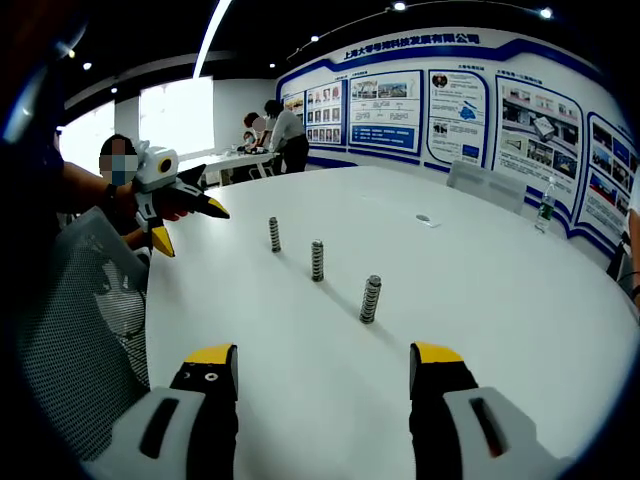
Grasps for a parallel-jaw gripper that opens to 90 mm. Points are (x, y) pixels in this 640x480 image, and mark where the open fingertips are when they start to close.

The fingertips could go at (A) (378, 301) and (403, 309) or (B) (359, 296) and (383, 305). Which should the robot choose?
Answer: B

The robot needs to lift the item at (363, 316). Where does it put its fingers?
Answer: [[341, 295], [399, 307]]

